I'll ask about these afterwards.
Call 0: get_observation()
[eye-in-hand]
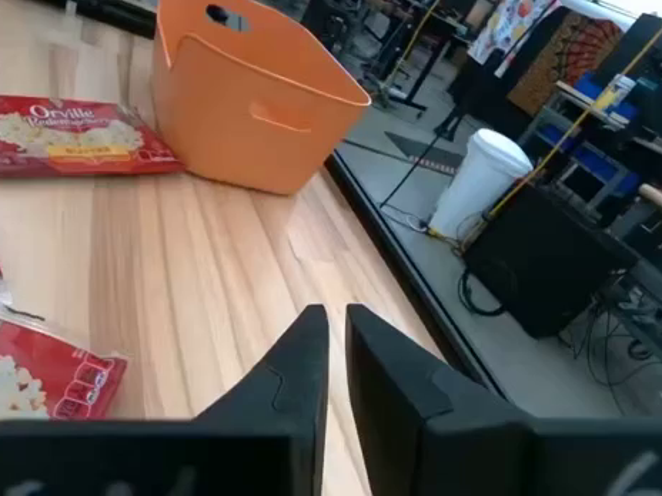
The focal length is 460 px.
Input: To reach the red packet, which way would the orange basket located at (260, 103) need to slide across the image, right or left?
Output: left
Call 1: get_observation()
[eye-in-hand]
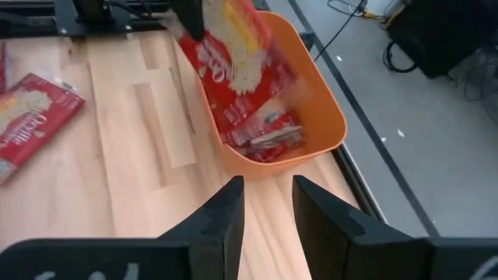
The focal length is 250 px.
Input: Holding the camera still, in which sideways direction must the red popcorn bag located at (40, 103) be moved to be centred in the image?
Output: right
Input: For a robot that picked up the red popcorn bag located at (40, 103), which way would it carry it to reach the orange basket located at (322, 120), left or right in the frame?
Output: right
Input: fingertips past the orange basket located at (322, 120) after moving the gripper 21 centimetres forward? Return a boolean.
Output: false
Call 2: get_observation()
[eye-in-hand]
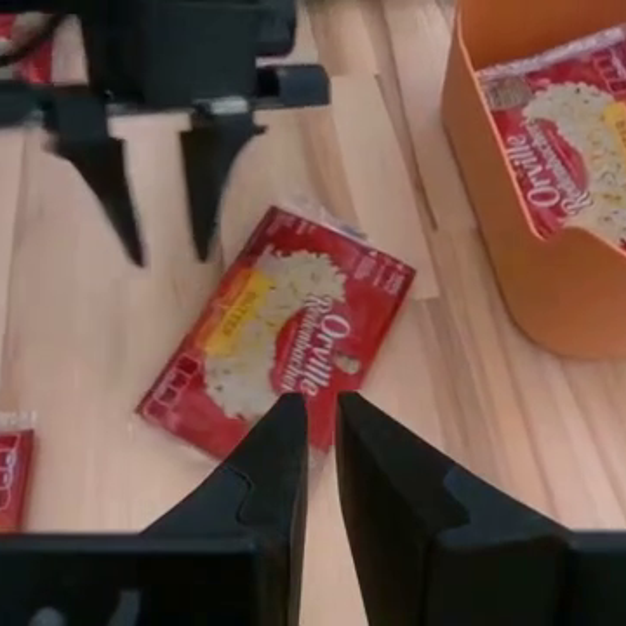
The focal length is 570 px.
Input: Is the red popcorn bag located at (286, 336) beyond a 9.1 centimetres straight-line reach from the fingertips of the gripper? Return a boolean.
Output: true
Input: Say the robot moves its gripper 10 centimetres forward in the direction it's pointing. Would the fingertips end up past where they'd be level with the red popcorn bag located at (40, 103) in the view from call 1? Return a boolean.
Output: false
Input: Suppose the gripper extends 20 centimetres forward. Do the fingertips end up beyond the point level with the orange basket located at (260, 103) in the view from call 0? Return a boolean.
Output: false
